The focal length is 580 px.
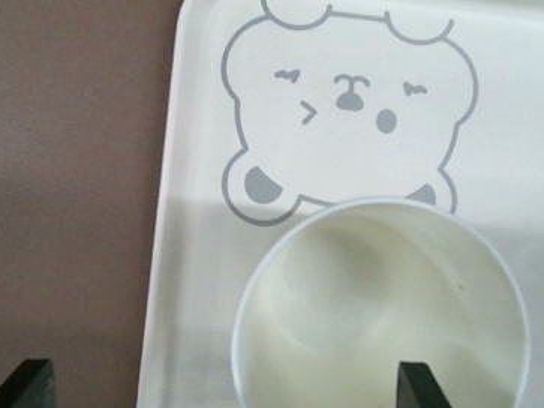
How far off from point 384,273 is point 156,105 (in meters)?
0.112

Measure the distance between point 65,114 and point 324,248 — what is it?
4.50 inches

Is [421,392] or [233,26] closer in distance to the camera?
[421,392]

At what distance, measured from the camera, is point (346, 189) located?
0.758 ft

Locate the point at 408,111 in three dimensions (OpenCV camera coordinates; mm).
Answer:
(55, -37, 232)

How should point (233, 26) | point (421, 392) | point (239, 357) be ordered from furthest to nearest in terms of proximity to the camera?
point (233, 26), point (239, 357), point (421, 392)

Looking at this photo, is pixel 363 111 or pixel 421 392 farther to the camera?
pixel 363 111

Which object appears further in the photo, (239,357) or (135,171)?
(135,171)

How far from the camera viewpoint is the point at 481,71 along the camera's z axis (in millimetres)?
234

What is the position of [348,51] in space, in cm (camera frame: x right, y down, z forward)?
(3.0, -6.1, 22.9)

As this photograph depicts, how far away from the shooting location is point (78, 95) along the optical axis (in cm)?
22.5

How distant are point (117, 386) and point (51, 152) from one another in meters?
0.094

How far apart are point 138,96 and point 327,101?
0.075 meters

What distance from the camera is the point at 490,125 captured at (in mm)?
235

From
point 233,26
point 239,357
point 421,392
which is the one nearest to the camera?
point 421,392

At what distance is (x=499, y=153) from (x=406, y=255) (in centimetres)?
5.7

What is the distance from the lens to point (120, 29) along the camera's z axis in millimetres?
226

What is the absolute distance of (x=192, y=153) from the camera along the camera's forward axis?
0.738ft

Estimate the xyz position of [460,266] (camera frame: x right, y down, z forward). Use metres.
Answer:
(0.063, 0.020, 0.195)

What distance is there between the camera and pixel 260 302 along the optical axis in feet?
0.746

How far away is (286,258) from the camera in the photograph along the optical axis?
22.9 centimetres

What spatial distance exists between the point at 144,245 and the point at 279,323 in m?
0.061

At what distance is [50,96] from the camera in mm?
224
